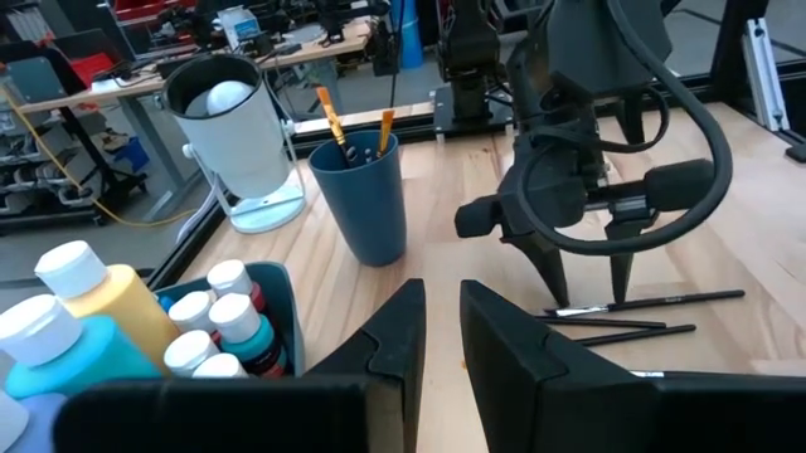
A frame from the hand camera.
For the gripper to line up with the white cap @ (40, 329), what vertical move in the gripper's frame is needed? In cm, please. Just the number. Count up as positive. -5.2
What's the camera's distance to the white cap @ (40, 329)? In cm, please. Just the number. 18.8
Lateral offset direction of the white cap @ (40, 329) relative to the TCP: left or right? left
